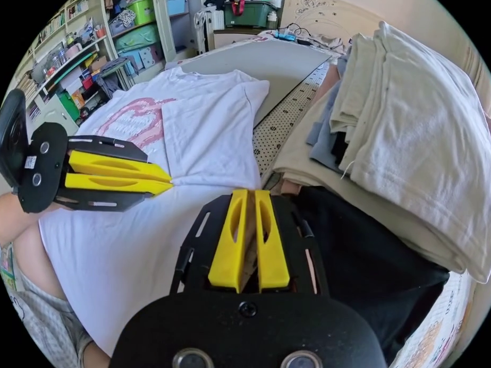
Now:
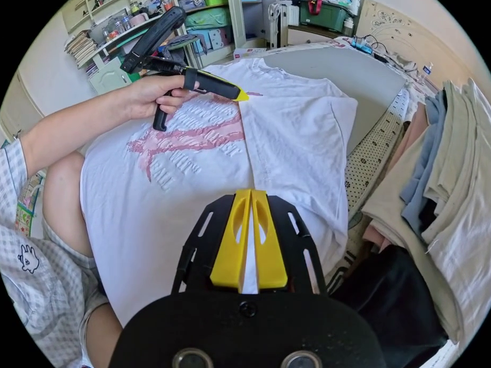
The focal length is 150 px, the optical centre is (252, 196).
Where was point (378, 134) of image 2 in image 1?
[290, 103]
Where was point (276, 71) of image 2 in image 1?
[190, 76]
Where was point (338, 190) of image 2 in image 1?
[249, 158]
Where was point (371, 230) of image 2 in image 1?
[286, 183]
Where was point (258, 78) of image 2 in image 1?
[174, 86]
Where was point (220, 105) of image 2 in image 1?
[139, 118]
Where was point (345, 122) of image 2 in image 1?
[255, 102]
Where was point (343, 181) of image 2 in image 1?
[252, 150]
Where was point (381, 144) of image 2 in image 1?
[293, 111]
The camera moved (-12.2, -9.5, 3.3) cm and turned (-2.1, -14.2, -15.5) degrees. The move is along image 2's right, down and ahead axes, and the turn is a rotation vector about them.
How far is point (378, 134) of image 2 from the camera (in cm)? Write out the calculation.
In image 1: (290, 103)
Lens distortion: too large to triangulate
Depth by eye ≈ 46.9 cm
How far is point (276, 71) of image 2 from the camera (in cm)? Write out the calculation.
In image 1: (190, 76)
Lens distortion: too large to triangulate
Depth by eye ≈ 69.8 cm
